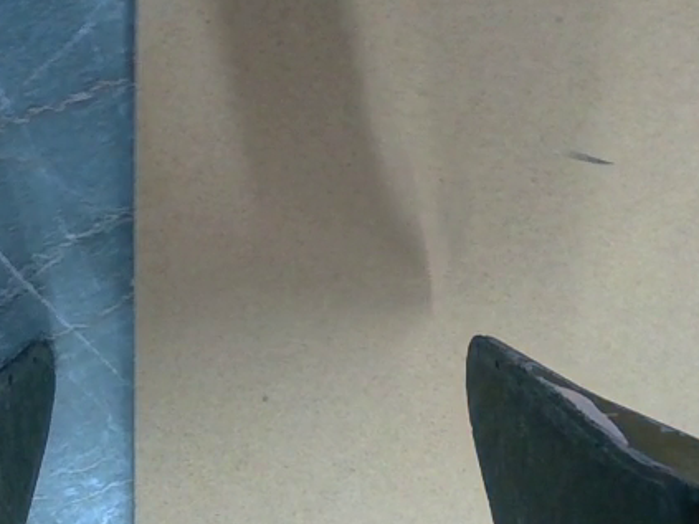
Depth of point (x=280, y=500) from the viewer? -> 7.1 in
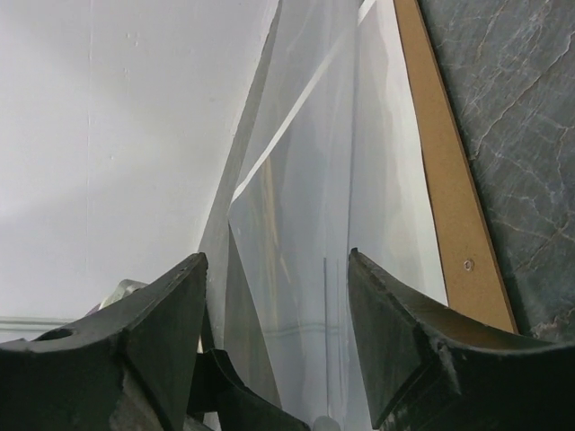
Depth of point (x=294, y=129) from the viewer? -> 15.0 in
